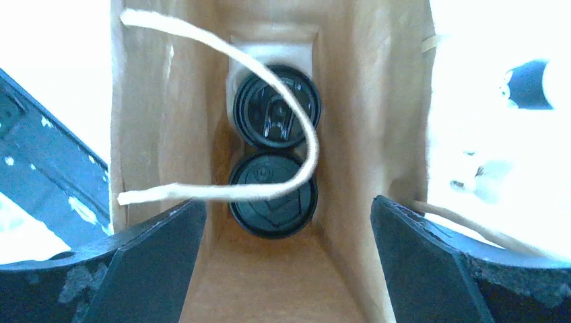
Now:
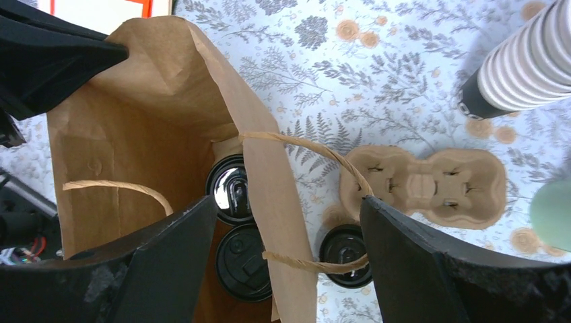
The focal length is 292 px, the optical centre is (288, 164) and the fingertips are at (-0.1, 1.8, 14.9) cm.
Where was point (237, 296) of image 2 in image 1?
[260, 234]
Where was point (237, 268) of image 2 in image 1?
[259, 201]
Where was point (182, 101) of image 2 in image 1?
out of view
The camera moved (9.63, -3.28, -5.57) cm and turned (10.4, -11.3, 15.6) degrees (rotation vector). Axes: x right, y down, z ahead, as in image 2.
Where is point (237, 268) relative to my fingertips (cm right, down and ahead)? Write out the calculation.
Match in image 1: (259, 201)
Lens distortion: small
With the camera's turn undone = (259, 201) rotated by (-10.4, 11.3, -15.6) degrees = (335, 255)
Shift in x = 335 - 237 = 98 px
Pixels from centre = 335 - 288 = 47 px
Depth = (focal length * move right - pixels from centre * move ahead) / shift = (292 * 9.63 - 47 * (-5.57)) / 98 = (2811.96 - (-261.79)) / 98 = 3073.75 / 98 = 31.4 cm
Right of the camera = (x - centre x) * depth / focal length = (237 - 288) * 31.4 / 292 = -5.5 cm
Down from the camera = (y - centre y) * depth / focal length = (268 - 164) * 31.4 / 292 = 11.2 cm
From the fingertips = (right, down, depth) - fingertips = (-5.5, 11.2, 31.4) - (-0.1, 1.8, 14.9) = (-5.4, 9.4, 16.5) cm
Between the fingers? no
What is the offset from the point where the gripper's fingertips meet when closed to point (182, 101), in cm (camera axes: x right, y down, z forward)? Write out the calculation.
Match in image 1: out of view, so can't triangulate
Estimated depth ~ 29.3 cm
Right of the camera = (x - centre x) * depth / focal length = (182 - 288) * 29.3 / 292 = -10.6 cm
Down from the camera = (y - centre y) * depth / focal length = (101 - 164) * 29.3 / 292 = -6.3 cm
From the fingertips = (right, down, depth) - fingertips = (-10.6, -6.3, 29.3) - (-0.1, 1.8, 14.9) = (-10.5, -8.1, 14.4) cm
Between the fingers? no
